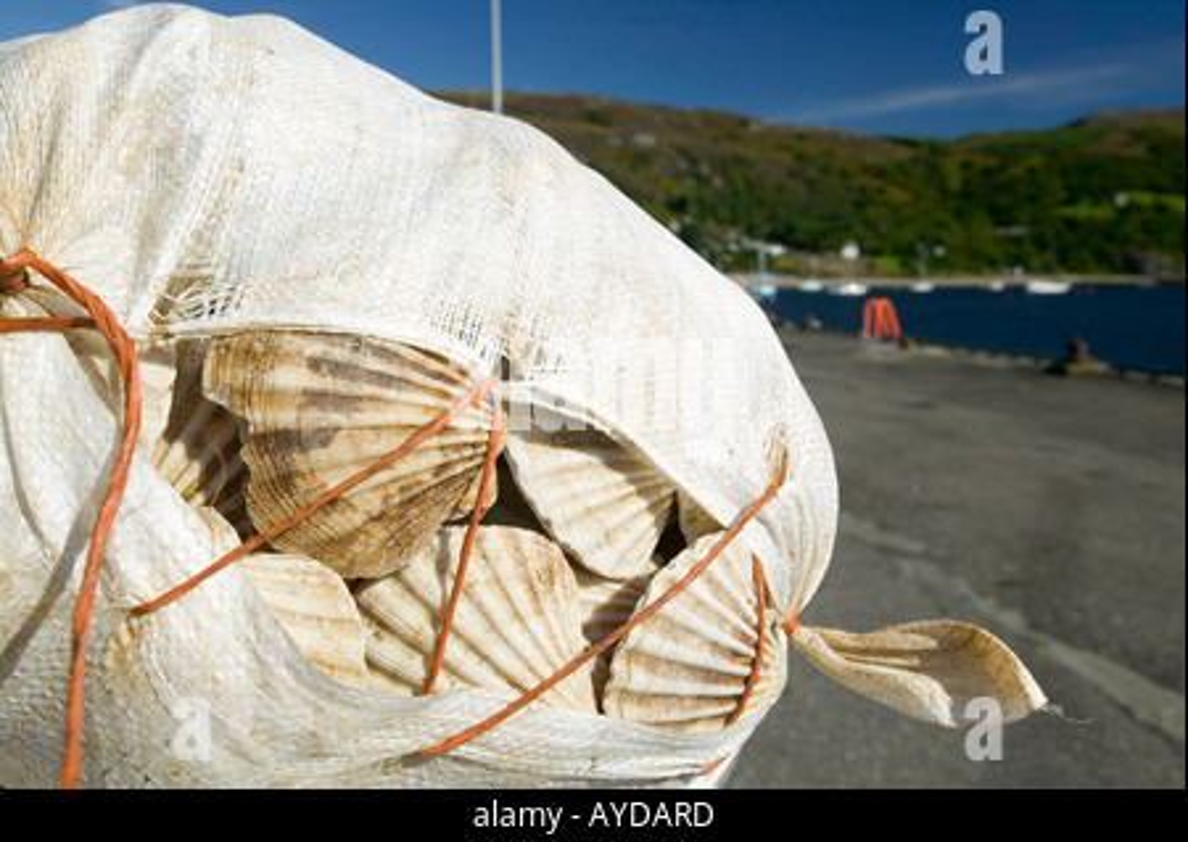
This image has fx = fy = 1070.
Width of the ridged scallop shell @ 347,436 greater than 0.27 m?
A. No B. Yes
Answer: A.
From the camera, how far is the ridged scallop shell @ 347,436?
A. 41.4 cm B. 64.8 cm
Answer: A.
